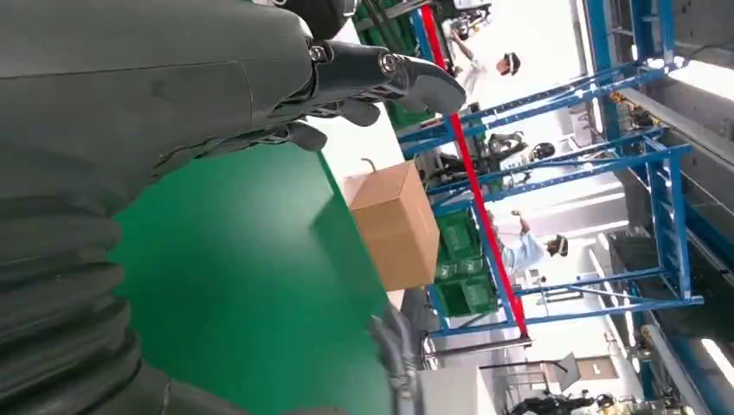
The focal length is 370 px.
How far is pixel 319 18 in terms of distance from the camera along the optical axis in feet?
2.274
